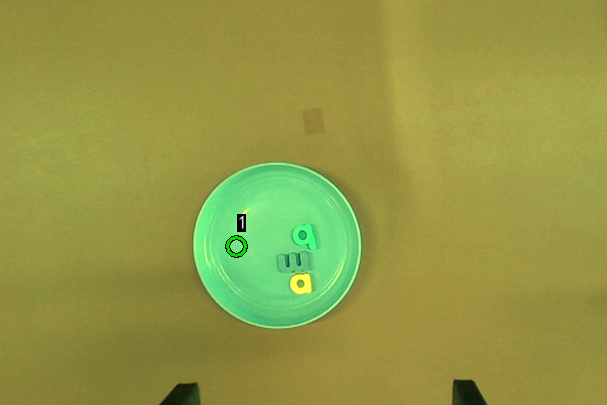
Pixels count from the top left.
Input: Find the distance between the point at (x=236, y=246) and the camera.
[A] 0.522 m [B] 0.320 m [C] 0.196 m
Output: A
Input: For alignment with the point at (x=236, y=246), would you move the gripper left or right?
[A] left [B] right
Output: A
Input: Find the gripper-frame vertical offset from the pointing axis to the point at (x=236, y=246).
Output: up by 0.009 m
